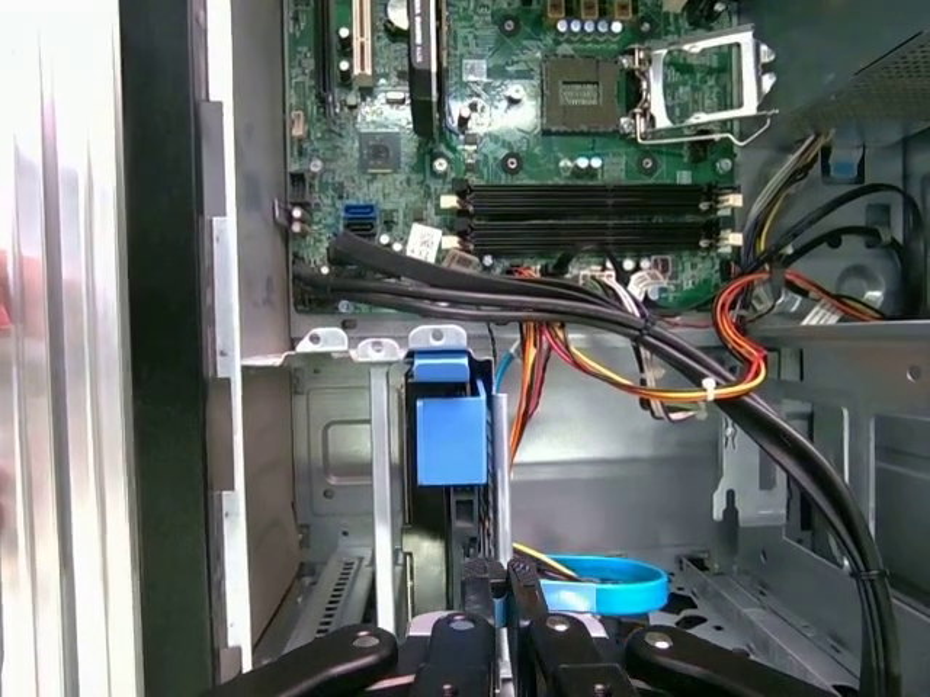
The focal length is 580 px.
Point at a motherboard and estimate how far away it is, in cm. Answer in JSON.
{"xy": [462, 129], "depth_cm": 30.8}
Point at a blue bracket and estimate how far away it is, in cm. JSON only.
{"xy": [454, 427], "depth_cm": 17.1}
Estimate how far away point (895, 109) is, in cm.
27.7
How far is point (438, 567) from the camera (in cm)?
17.9
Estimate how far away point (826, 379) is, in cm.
24.9
